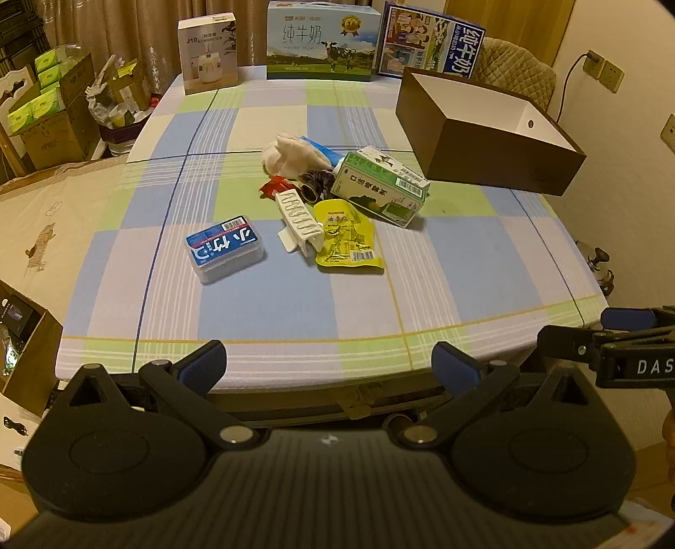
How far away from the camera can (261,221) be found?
0.41m

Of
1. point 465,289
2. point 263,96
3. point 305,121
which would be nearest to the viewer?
point 465,289

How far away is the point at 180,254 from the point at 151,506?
37.2 cm

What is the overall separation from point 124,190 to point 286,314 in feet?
1.17

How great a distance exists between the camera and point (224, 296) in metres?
0.34

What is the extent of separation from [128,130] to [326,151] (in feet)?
3.19

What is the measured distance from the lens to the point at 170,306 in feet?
1.06

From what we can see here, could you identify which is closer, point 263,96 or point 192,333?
point 192,333

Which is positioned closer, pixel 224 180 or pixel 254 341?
pixel 254 341

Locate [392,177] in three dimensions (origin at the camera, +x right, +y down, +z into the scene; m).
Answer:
(0.079, -0.116, 0.385)

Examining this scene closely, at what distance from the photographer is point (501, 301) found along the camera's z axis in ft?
1.20

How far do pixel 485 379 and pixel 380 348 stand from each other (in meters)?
0.24

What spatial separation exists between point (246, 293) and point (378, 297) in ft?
0.49

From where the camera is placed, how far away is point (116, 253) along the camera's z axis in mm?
357

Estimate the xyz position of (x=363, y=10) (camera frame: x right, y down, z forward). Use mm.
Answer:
(81, -630, 577)

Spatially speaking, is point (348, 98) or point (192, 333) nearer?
point (192, 333)

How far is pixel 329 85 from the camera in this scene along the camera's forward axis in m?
0.69

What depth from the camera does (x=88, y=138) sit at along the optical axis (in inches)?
36.40

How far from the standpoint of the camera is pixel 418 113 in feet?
1.65

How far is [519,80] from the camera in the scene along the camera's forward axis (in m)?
0.78

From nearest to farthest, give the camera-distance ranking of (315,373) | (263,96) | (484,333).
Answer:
(315,373) < (484,333) < (263,96)

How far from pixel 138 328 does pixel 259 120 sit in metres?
0.45

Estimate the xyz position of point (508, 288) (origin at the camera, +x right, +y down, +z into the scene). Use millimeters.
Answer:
(242, 27, 378)
